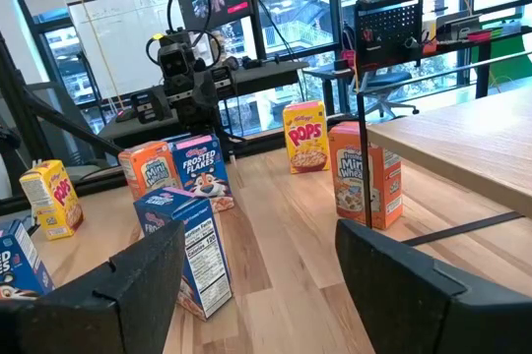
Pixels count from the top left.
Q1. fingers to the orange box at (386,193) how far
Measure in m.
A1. 0.314 m

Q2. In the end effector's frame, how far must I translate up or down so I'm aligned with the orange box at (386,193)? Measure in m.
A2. down by 0.093 m

